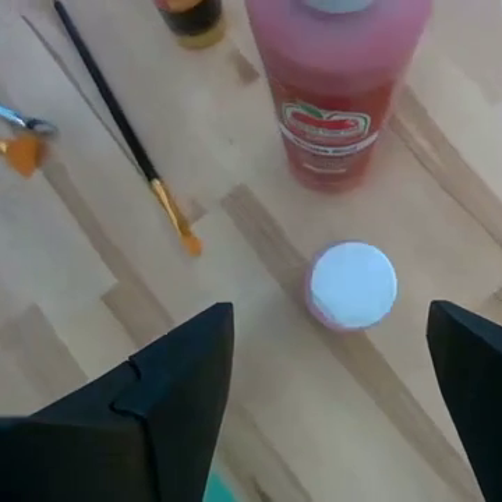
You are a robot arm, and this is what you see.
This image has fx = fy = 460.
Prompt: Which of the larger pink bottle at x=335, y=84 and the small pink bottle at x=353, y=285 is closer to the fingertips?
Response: the small pink bottle

